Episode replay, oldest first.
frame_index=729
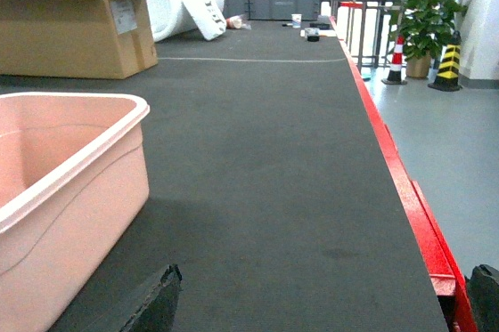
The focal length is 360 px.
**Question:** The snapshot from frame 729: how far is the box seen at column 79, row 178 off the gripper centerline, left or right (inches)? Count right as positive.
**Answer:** -8.1

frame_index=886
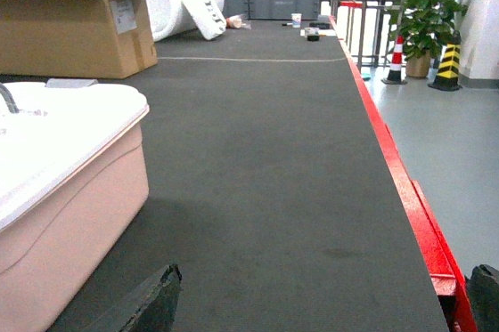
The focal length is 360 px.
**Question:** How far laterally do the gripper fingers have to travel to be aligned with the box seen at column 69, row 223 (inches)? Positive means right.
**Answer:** -8.3

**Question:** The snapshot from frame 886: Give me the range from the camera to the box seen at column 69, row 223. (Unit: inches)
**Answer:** 12.8

